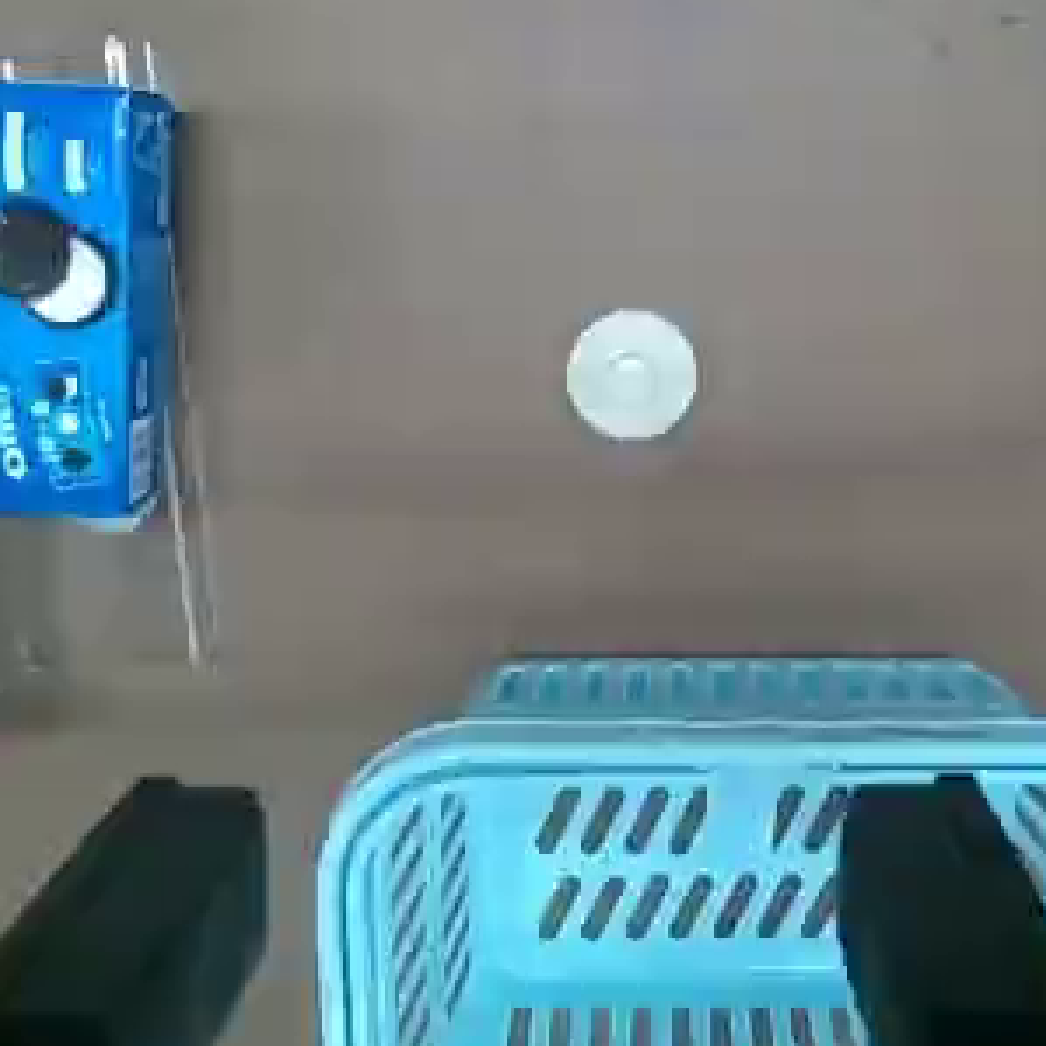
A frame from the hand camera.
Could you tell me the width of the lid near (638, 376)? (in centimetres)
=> Approximately 6.2 centimetres.
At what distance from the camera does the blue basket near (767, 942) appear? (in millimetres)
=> About 668 millimetres.
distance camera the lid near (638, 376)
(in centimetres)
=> About 63.0 centimetres.
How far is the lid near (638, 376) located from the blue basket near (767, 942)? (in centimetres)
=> The distance is about 29.0 centimetres.
